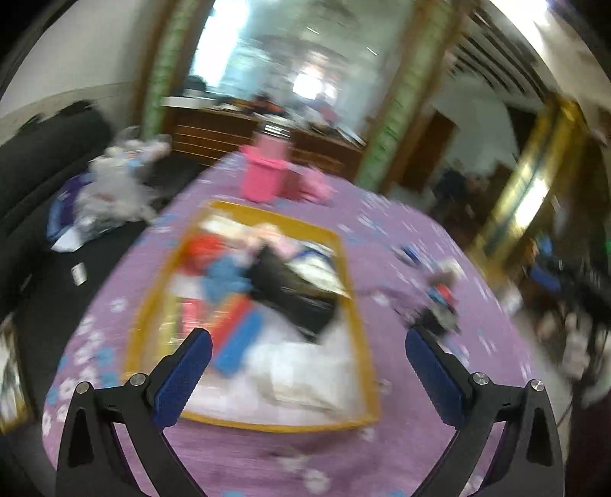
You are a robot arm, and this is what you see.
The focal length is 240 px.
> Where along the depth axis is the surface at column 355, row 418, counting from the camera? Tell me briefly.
About 21.0 cm.
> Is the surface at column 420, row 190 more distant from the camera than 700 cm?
No
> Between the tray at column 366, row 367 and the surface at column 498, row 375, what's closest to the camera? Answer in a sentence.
The tray at column 366, row 367 is nearer.
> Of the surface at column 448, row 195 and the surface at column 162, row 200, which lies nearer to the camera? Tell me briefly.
The surface at column 162, row 200.
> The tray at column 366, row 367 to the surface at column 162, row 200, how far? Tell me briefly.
98.9 cm
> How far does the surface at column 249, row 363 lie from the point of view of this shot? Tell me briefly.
Roughly 21.8 cm from the viewpoint.
